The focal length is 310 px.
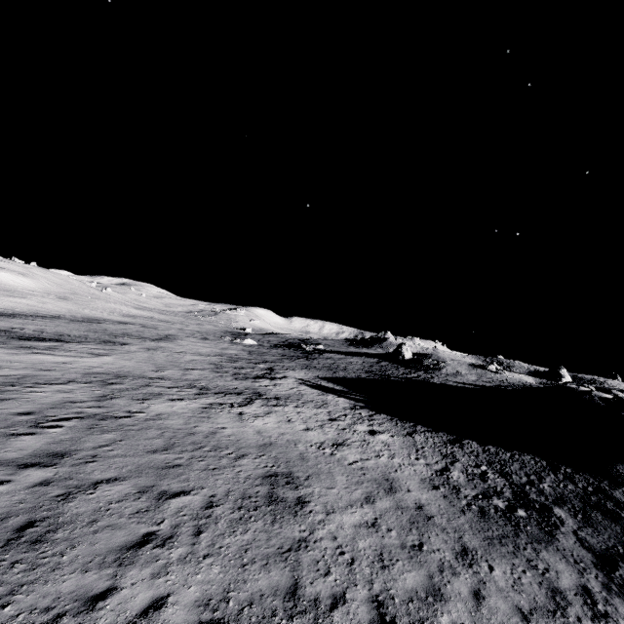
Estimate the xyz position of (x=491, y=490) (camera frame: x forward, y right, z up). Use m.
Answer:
(15.59, 8.99, -8.94)

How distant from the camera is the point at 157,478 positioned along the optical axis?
36.2 ft

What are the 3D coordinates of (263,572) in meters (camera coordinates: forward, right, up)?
(7.86, -1.22, -6.57)

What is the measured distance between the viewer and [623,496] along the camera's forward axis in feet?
52.9

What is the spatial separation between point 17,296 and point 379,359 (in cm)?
7063

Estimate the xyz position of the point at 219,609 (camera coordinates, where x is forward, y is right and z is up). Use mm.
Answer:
(6645, -1962, -6343)

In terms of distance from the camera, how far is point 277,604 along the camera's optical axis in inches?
277

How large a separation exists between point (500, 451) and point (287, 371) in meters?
26.2

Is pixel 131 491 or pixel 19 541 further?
pixel 131 491

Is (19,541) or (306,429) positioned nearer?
(19,541)

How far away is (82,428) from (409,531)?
45.8 ft

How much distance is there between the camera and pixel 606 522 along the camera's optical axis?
13859mm

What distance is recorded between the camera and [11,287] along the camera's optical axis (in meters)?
63.7

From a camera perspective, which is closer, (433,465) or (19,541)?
(19,541)

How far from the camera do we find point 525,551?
1106 centimetres

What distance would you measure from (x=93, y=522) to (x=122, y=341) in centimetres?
3604

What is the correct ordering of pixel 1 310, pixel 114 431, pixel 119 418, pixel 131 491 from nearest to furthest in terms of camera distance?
pixel 131 491 < pixel 114 431 < pixel 119 418 < pixel 1 310

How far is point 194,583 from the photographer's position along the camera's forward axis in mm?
7152

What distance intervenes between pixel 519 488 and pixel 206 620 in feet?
54.3

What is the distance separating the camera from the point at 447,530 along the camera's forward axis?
11.4 meters

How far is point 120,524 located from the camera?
850 cm

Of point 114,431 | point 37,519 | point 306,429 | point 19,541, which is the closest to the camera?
point 19,541

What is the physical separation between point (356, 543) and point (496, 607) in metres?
3.85
